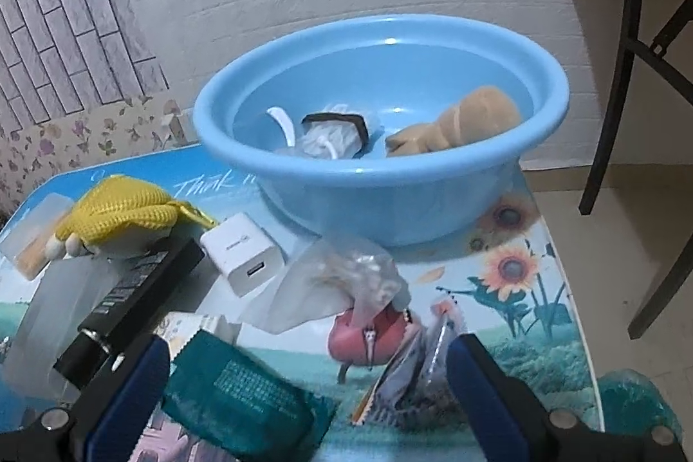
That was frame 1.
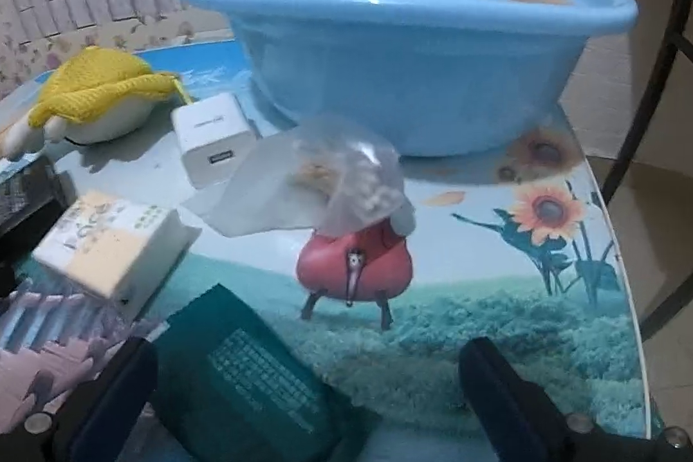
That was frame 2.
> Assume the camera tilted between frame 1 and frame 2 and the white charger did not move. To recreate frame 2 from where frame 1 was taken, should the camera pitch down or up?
Down.
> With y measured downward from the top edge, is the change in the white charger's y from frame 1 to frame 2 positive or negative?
Negative.
